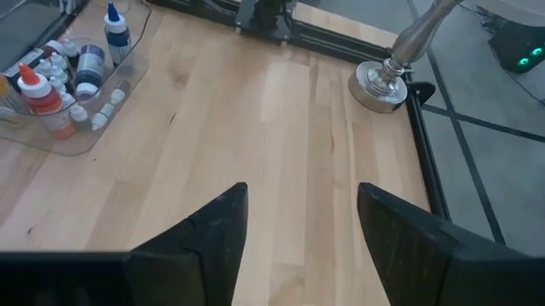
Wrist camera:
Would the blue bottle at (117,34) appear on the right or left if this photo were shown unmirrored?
left
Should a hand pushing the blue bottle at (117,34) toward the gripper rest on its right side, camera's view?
no
